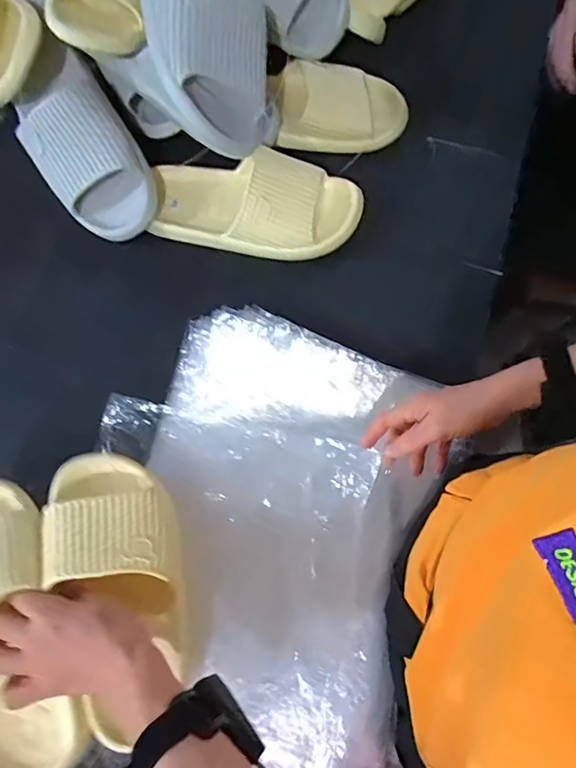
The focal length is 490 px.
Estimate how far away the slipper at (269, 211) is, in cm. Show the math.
Edge pixels: (154, 173), (362, 214)
Actual span across the line of sight: about 24.7 cm
Span in pixels = sqrt((362 - 154)^2 + (214 - 173)^2) = 212 px
Distance = focal length * actual span / span in pixels = 490 * 24.7 / 212 = 57.1 cm
